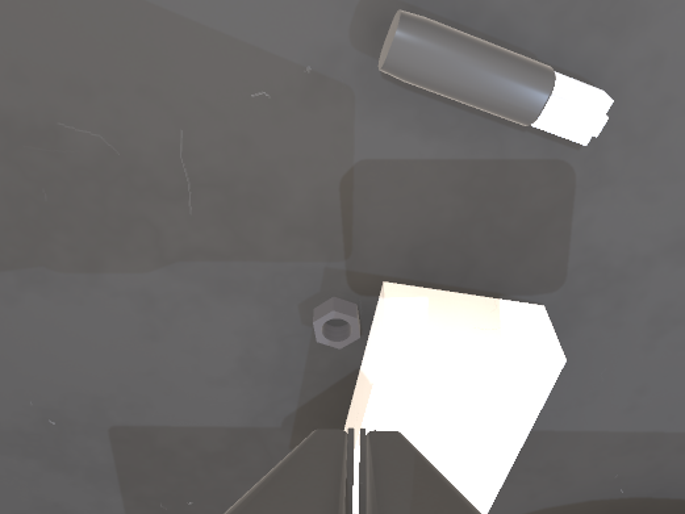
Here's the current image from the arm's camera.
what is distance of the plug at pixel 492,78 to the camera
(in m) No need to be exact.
~0.13 meters
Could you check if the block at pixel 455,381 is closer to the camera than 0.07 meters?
no
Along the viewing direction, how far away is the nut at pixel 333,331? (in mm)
~186 millimeters
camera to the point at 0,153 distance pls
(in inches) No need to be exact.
~6 inches
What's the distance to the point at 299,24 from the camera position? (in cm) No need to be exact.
~14 centimeters
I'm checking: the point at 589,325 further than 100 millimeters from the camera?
yes
